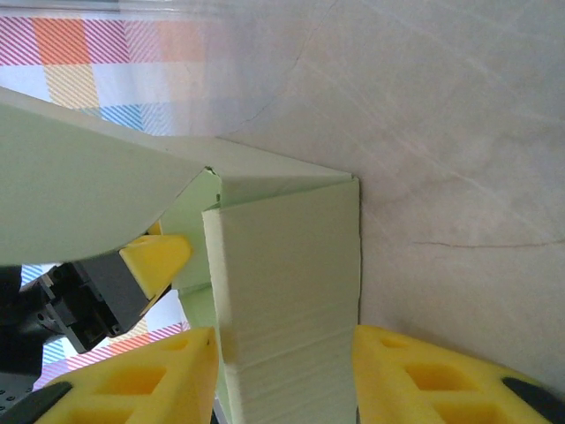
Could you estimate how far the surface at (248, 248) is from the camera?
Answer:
8.3 centimetres.
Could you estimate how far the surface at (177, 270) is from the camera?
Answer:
21.5 centimetres.
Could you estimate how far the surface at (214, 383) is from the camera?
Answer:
9.1 centimetres.
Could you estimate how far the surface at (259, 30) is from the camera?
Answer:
13.5 centimetres.
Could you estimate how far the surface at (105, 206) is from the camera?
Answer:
7.5 centimetres.
